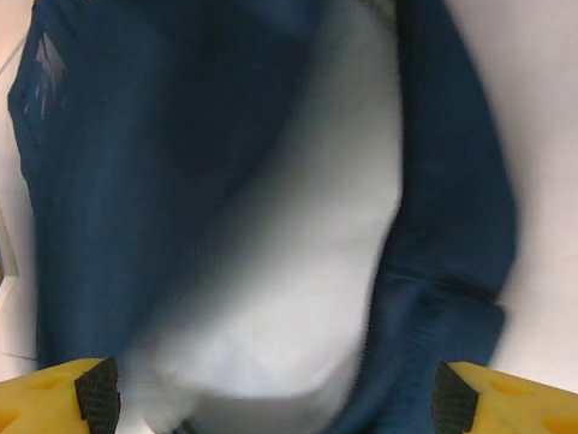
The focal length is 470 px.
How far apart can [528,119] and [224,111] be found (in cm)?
15.7

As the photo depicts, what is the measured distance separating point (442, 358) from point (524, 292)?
0.046m

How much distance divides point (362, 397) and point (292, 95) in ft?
0.529

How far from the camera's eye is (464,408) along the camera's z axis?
0.083 meters

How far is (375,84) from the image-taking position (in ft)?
0.812

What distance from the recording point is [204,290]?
11.44 inches

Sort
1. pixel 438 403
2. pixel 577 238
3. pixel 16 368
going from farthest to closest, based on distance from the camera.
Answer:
pixel 16 368, pixel 577 238, pixel 438 403

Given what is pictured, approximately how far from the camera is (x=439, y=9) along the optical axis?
22.4 cm

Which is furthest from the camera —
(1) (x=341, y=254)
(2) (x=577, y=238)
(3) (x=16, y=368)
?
(3) (x=16, y=368)

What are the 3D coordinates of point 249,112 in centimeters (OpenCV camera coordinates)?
(-2.3, -6.0, 27.0)

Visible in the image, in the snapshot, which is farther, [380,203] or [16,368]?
[16,368]

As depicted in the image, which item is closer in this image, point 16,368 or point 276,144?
point 276,144

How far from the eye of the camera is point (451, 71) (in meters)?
0.218

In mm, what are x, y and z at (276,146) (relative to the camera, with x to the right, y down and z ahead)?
(-7, -41, 271)

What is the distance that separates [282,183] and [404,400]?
0.130 m

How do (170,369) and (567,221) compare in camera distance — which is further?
(170,369)

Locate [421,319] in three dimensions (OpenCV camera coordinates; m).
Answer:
(0.056, 0.044, 0.204)

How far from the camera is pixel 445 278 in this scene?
20.3 cm

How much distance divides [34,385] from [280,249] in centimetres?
20.0

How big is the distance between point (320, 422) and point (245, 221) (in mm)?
118

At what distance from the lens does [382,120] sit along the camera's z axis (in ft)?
0.802

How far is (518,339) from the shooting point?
0.676ft

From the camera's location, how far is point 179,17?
10.66 inches
